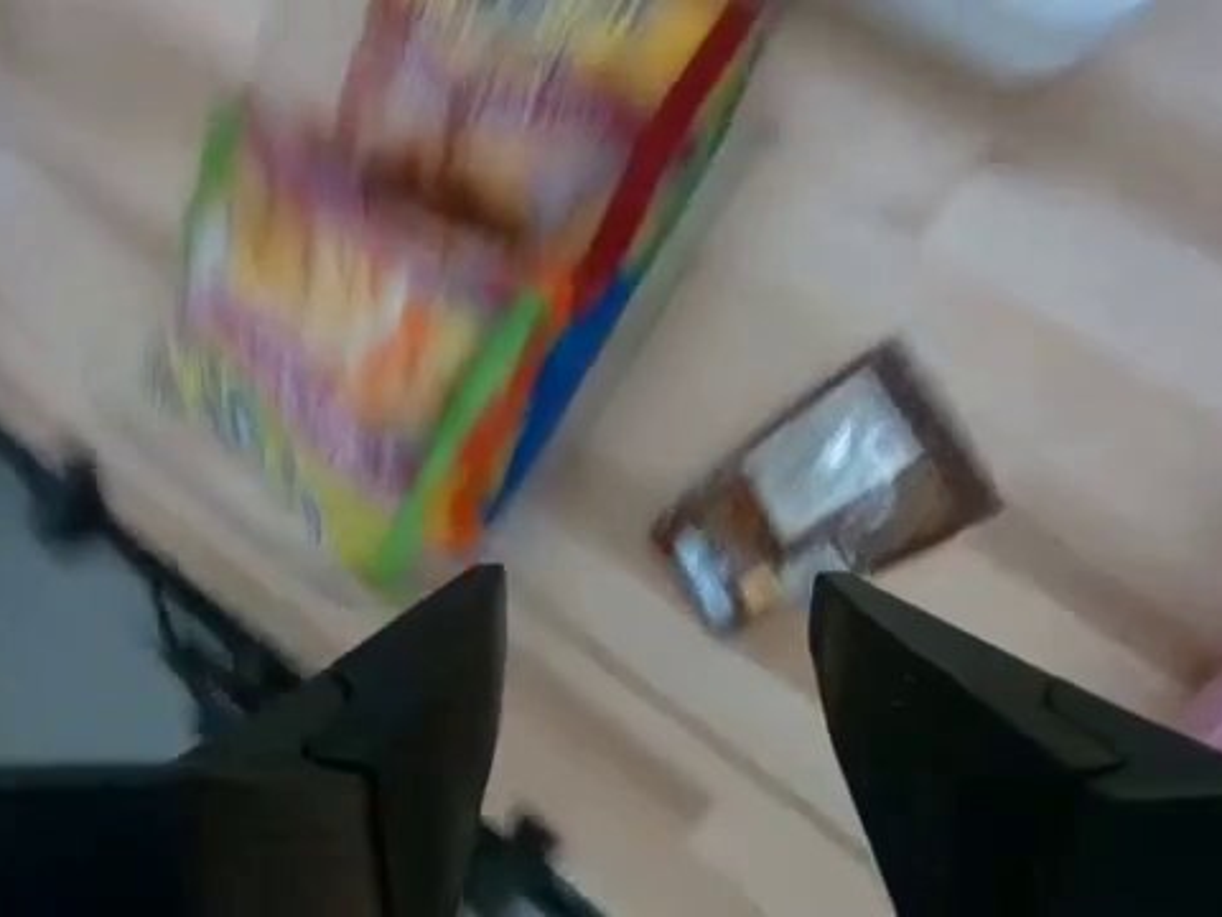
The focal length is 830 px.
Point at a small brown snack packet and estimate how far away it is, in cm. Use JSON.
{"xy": [854, 482], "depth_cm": 33.1}
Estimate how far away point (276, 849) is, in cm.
4.4
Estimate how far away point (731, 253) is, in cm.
34.2
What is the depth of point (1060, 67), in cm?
30.1
